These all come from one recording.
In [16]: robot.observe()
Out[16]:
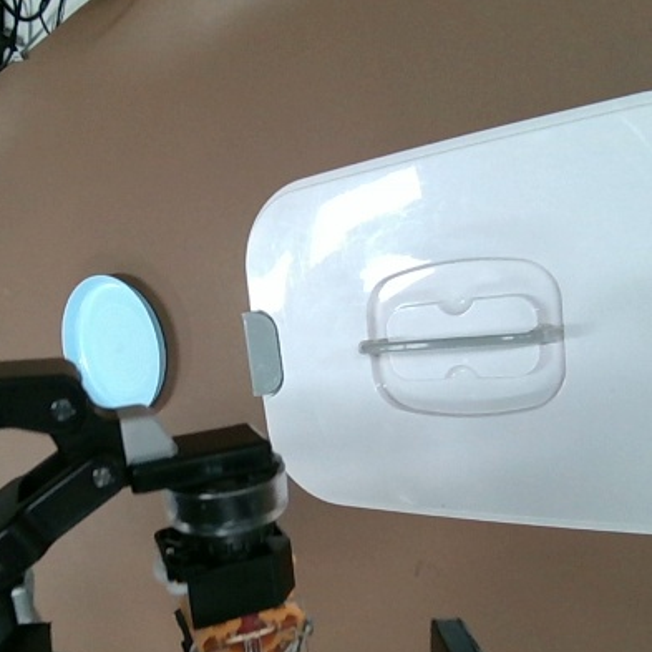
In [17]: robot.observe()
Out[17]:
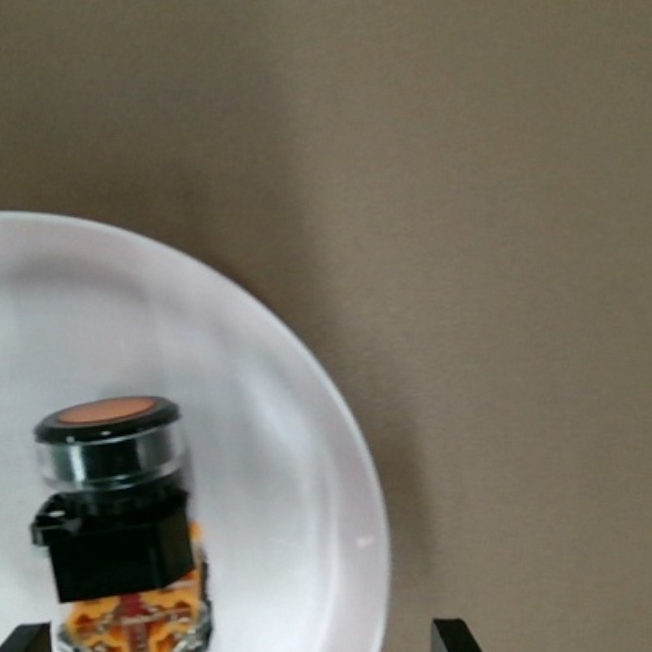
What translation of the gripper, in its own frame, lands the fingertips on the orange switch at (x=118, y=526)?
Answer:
Left: 2.7 centimetres, up: 3.3 centimetres and back: 1.6 centimetres
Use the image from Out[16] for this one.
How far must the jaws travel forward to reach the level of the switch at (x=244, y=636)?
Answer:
6.6 centimetres
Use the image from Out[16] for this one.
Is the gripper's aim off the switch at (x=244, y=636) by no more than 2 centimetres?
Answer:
No
